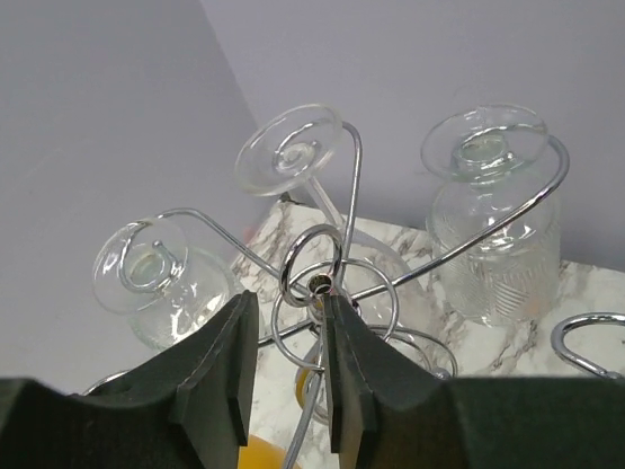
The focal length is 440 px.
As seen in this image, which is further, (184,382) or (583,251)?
(583,251)

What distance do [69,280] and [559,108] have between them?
1.796ft

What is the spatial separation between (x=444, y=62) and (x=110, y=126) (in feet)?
1.211

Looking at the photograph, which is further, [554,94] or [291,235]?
[291,235]

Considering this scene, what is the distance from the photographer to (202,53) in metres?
0.579

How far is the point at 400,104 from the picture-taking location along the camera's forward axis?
52.8 centimetres

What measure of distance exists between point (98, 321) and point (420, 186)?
45.3 centimetres

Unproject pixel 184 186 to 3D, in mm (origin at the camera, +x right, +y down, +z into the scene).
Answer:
(-174, -65, 600)

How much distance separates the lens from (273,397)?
0.526 metres

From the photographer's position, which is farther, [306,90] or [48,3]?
[306,90]

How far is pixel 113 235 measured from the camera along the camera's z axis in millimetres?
525

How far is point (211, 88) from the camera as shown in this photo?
603mm

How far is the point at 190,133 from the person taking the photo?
0.592m

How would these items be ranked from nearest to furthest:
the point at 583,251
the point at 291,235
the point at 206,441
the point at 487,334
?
the point at 206,441 → the point at 487,334 → the point at 583,251 → the point at 291,235

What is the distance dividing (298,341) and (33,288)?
308mm

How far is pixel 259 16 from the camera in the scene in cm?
53.3

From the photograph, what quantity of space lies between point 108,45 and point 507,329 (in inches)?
21.18

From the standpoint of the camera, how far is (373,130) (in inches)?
22.84

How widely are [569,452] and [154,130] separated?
574 millimetres

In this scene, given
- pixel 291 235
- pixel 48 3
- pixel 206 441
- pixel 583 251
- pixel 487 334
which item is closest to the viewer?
pixel 206 441

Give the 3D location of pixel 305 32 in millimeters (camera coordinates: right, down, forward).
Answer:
(-8, -234, 518)

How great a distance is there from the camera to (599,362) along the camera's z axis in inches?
17.40

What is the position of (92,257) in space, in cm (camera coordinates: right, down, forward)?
(-25.6, 2.7, 50.9)
